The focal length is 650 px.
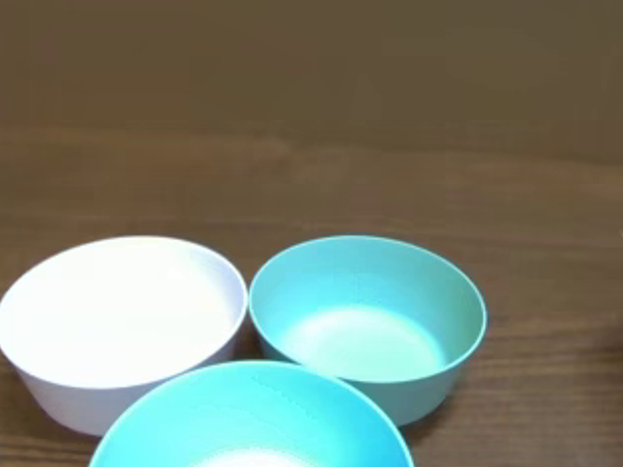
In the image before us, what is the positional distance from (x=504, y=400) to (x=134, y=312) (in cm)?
20.7

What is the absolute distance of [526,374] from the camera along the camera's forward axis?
0.356m

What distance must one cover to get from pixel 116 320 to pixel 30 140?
0.315 m

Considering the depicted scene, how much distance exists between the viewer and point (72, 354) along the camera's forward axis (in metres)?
0.343

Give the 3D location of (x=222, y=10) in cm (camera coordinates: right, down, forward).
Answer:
(-7.7, -19.5, 56.5)

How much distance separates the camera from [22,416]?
0.318m

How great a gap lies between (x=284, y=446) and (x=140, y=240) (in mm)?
144

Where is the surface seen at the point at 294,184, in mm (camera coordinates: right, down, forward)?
(-14, -41, 542)

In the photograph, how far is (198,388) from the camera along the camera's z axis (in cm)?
27.7

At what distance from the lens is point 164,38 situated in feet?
1.911

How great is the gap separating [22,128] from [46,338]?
1.191 feet

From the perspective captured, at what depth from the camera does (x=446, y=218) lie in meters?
0.504

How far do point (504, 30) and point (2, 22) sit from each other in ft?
1.471

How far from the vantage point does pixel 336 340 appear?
37.0cm

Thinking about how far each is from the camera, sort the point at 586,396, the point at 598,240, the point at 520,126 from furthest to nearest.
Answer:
the point at 520,126 > the point at 598,240 > the point at 586,396

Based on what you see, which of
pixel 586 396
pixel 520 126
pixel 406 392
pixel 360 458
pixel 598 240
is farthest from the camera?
pixel 520 126

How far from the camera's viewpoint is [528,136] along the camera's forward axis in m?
0.603

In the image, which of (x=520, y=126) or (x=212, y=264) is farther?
(x=520, y=126)

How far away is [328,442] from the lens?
11.10 inches

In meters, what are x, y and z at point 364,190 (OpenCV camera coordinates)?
(0.044, -0.036, 0.539)

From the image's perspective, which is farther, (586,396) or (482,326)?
(586,396)

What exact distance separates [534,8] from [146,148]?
0.361 m
